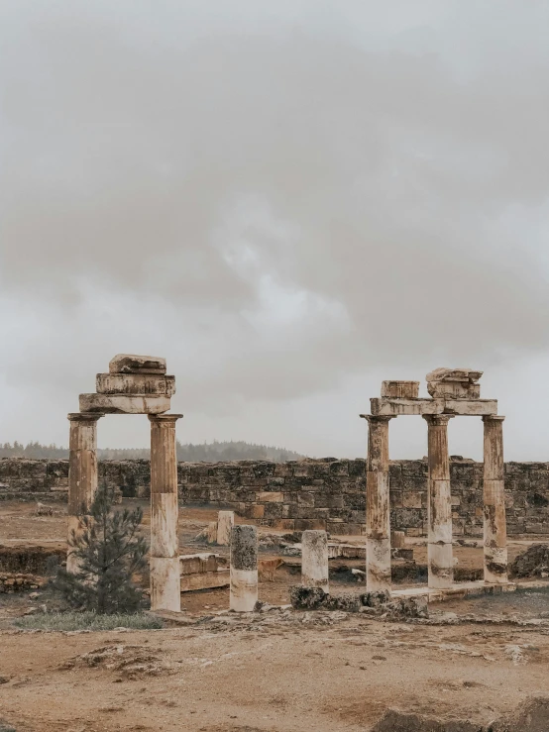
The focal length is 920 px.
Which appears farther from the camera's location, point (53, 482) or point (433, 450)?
point (53, 482)

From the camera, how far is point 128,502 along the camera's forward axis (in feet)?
104

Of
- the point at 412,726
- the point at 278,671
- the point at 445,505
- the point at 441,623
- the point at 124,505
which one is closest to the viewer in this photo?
the point at 412,726

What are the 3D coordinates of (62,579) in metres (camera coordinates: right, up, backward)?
(-3.59, -3.64, -15.66)

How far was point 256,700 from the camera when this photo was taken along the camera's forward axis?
9.43 meters

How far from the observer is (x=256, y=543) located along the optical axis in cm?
1741

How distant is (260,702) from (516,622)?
6570mm

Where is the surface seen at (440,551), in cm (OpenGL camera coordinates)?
(374, -417, -2077)

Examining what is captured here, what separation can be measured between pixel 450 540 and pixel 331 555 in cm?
446

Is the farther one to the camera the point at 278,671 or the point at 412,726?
the point at 278,671

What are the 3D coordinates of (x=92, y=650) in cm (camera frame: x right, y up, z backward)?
(-228, -357, -1156)

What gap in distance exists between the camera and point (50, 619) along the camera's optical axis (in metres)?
14.5

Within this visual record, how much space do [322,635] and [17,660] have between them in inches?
157

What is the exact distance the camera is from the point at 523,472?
31219mm

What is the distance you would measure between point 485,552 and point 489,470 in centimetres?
190

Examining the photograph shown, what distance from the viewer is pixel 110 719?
863 centimetres

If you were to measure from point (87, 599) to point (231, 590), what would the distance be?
301 centimetres

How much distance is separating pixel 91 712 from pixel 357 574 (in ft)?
49.0

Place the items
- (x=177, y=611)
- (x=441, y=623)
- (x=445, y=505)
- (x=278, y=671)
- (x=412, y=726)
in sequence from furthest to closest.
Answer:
(x=445, y=505) > (x=177, y=611) > (x=441, y=623) > (x=278, y=671) > (x=412, y=726)

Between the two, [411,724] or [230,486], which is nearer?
[411,724]

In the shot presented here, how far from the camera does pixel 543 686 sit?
33.4 ft

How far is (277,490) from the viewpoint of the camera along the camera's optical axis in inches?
1245

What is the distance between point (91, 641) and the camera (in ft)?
40.4
